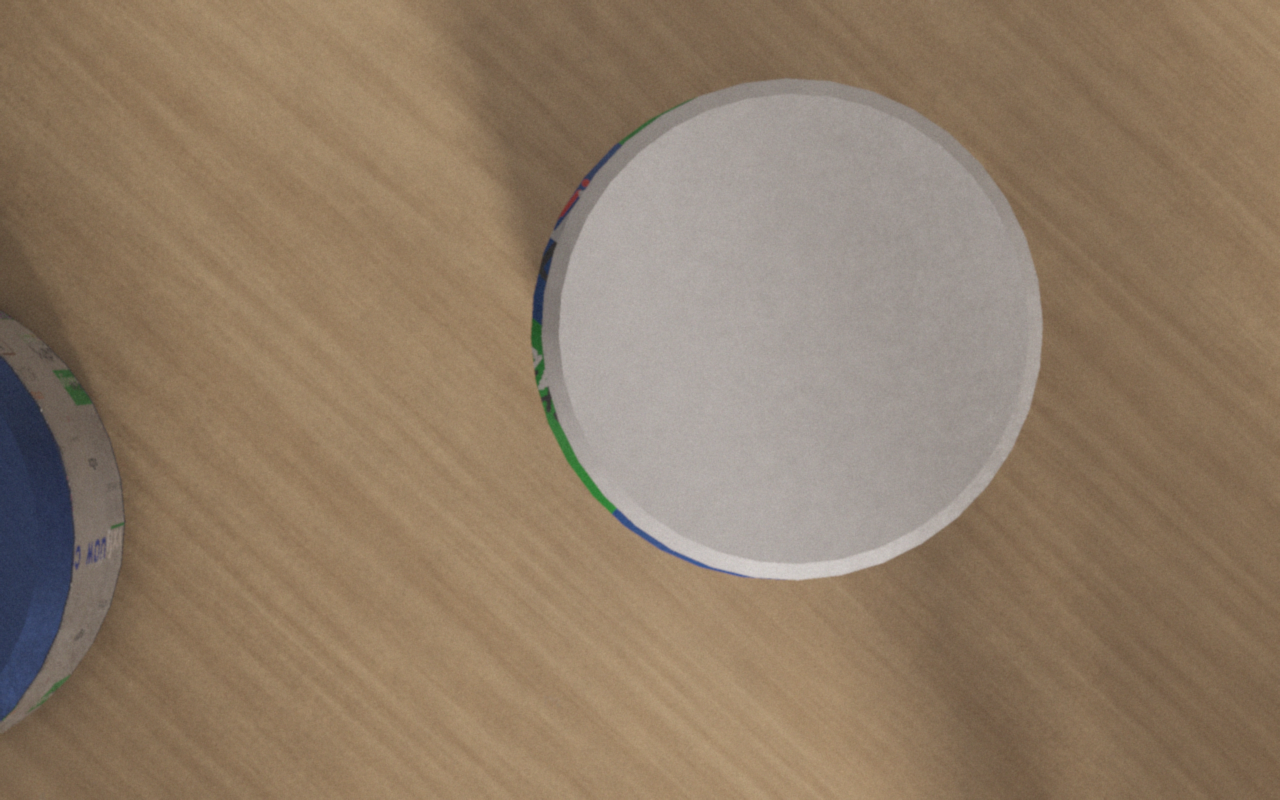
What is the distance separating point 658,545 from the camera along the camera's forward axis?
0.674 ft

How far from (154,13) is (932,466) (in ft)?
0.58

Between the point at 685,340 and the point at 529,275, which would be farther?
the point at 529,275

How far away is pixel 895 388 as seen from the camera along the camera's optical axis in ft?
0.61

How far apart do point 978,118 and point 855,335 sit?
0.407 ft

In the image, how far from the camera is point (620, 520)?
206mm

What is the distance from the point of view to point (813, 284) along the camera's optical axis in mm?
185

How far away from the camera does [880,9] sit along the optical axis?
0.30 metres

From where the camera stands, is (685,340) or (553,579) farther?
(553,579)

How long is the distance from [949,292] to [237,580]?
161 mm

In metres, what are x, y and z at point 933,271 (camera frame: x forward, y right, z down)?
(0.185, 0.032, -0.014)

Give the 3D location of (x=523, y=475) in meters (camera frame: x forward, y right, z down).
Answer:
(0.298, -0.021, 0.013)

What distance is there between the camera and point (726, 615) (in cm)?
29.9

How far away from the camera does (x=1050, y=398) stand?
0.30m

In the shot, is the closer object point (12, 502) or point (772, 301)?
point (772, 301)

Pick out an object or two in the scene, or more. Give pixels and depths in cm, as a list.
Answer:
- jar (786, 330): 18.5 cm

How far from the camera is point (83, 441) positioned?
0.28 meters

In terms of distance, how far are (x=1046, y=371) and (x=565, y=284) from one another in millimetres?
138
